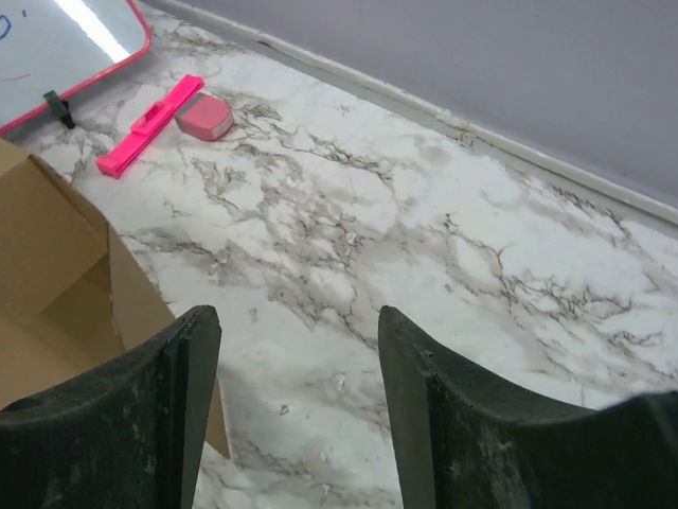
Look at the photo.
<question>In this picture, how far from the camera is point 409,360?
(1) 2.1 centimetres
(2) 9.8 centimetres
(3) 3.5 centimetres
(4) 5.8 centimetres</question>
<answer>2</answer>
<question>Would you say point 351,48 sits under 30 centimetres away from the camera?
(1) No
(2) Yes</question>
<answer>1</answer>
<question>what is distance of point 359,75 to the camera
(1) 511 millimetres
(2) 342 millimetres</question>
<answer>1</answer>
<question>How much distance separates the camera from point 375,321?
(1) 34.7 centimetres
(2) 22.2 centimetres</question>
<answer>1</answer>
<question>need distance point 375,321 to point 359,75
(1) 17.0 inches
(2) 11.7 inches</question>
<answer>2</answer>
